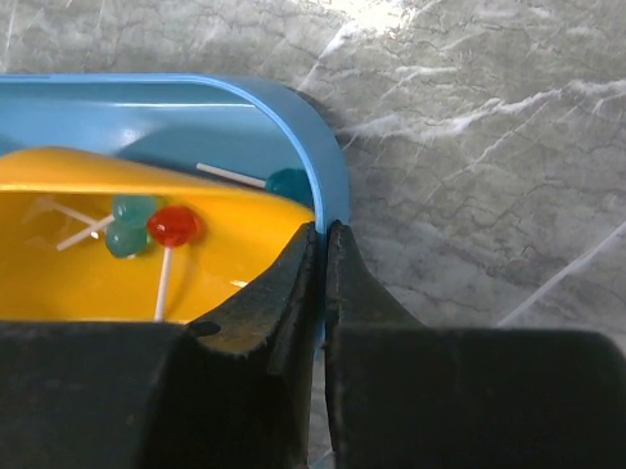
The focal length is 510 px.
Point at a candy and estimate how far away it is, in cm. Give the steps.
Pixel: (151, 228)
Edges: (149, 234), (198, 217)
Apparent size = √((198 − 149)² + (234 − 217)²) = 52 px
True size ≈ 1.8 cm
Distance = focal length × true size / apparent size = 510 × 1.8 / 52 = 17.7 cm
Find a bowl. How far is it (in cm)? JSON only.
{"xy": [37, 267], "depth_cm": 17.8}
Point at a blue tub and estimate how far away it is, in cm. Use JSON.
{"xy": [102, 120], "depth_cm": 18.7}
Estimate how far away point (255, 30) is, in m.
0.174
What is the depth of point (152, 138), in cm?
18.4
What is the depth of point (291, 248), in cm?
12.3
